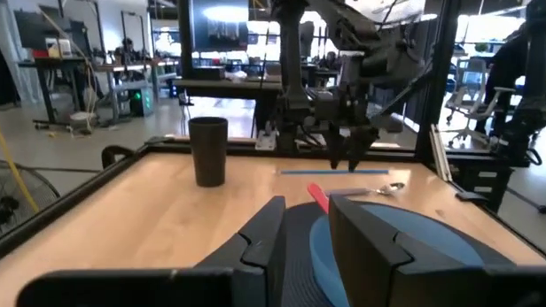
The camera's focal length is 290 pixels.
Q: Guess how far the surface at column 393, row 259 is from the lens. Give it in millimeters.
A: 60 mm
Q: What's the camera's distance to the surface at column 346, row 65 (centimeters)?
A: 50.1 cm
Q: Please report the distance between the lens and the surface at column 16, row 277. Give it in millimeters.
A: 351 mm
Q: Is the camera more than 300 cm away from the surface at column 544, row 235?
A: nope
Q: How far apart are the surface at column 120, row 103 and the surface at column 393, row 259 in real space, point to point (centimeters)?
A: 516.7 cm
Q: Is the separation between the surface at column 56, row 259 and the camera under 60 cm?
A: yep
